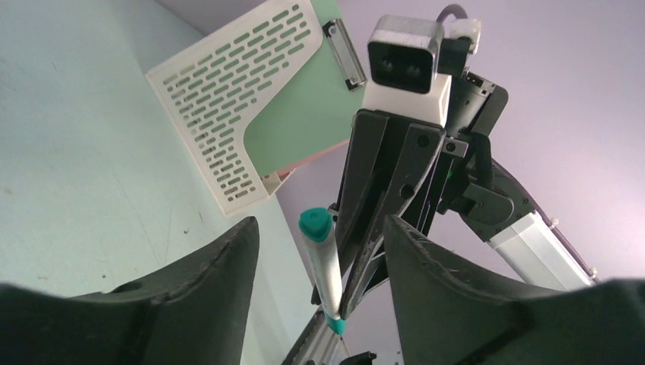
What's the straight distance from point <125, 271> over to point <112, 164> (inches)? About 4.9 in.
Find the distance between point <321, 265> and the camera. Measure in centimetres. I'd say 13.6 cm.
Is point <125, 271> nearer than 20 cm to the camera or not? no
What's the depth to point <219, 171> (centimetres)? That's 52.6 cm.
